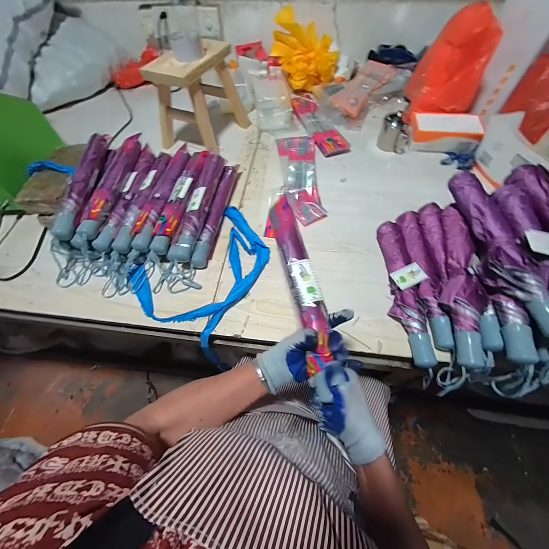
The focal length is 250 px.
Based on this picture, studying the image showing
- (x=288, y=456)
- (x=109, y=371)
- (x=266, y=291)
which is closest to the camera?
(x=288, y=456)

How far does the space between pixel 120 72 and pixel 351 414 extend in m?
1.407

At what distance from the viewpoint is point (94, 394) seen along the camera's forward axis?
47.22 inches

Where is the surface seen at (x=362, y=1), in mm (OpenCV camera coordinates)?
(319, -986, 914)

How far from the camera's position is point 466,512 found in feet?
2.944

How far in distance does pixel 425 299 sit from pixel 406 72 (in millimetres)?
942

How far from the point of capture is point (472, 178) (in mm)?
493

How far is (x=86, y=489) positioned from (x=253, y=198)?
2.154ft

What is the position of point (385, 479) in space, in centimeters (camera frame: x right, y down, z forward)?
(13.3, 24.5, 30.2)

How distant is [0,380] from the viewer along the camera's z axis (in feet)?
3.953

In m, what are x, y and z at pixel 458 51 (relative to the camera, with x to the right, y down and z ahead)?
(0.509, -0.615, 0.698)

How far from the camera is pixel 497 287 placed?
442mm

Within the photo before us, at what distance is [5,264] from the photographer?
624mm

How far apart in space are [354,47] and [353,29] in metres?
0.054

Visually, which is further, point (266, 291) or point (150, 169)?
point (150, 169)

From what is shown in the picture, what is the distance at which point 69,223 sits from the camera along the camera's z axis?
0.563m

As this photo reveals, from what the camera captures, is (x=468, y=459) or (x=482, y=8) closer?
(x=482, y=8)

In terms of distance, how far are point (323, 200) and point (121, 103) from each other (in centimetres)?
94.3

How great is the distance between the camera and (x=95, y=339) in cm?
125.6

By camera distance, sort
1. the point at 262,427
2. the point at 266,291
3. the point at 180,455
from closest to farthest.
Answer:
the point at 180,455 → the point at 262,427 → the point at 266,291

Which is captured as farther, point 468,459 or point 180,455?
point 468,459

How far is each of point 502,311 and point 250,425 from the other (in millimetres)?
466

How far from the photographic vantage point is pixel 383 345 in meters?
0.502
